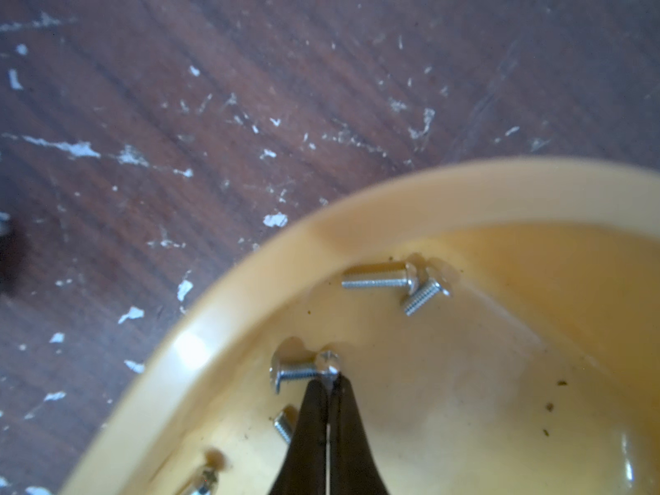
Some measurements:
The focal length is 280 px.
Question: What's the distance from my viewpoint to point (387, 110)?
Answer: Point (387, 110) sits about 88 mm away.

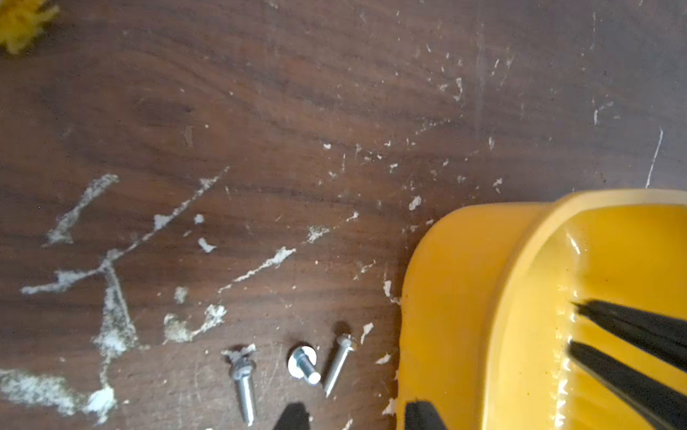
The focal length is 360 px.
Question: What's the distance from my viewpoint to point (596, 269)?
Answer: Point (596, 269) sits about 222 mm away.

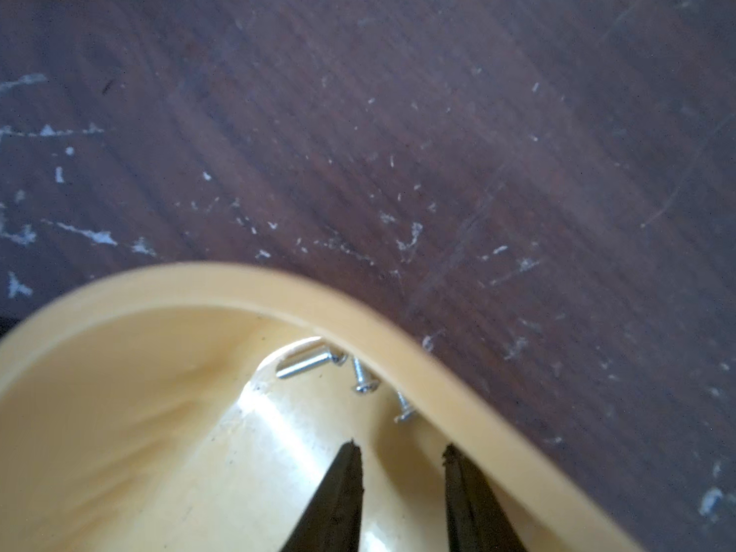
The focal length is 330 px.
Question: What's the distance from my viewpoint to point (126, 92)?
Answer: Point (126, 92) sits about 127 mm away.

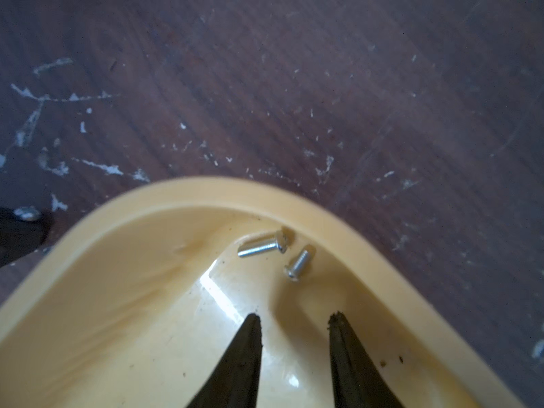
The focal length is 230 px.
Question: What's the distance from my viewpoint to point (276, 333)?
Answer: Point (276, 333) sits about 110 mm away.

